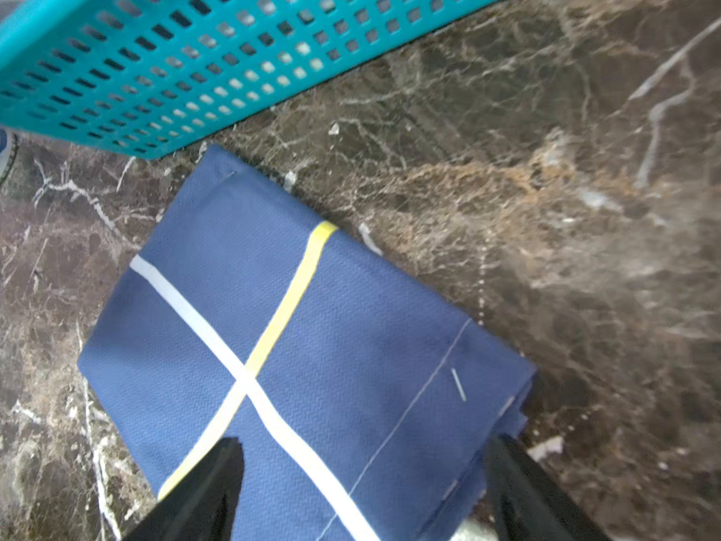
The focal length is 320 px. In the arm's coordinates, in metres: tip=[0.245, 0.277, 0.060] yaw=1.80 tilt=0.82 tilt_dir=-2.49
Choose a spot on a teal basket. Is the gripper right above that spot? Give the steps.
Teal basket: pixel (121, 68)
Going straight down, the gripper lands at: (403, 432)
Gap right in the picture: about -0.110 m
Gap up in the picture: about 0.149 m
Picture right, in the arm's axes = (cos(yaw), sin(yaw)) = (cos(1.80), sin(1.80)) = (-0.227, 0.974)
Picture up, in the arm's axes = (-sin(yaw), cos(yaw)) = (-0.974, -0.227)
Move = gap right * picture right + gap up * picture up = -0.110 * (-0.227, 0.974) + 0.149 * (-0.974, -0.227) = (-0.120, -0.141) m
New position = tip + move = (0.245, 0.277) + (-0.120, -0.141) = (0.125, 0.136) m
Length of the move = sqrt((-0.120)^2 + (-0.141)^2) = 0.185 m
Lined up (within 0.02 m)? 0.185 >= 0.02, so no
